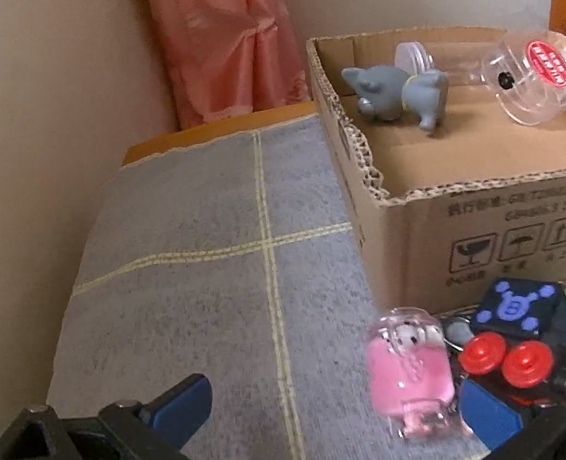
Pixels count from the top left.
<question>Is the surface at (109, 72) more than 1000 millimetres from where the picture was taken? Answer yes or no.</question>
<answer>No.</answer>
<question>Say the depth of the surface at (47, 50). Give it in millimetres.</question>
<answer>328 millimetres.</answer>
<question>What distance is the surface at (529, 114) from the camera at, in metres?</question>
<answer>0.261 metres.</answer>
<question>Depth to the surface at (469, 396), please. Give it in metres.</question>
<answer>0.113 metres.</answer>
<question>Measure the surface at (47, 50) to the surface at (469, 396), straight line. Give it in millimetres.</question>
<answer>437 millimetres.</answer>
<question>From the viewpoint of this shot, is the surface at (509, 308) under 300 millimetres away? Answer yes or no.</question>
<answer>Yes.</answer>
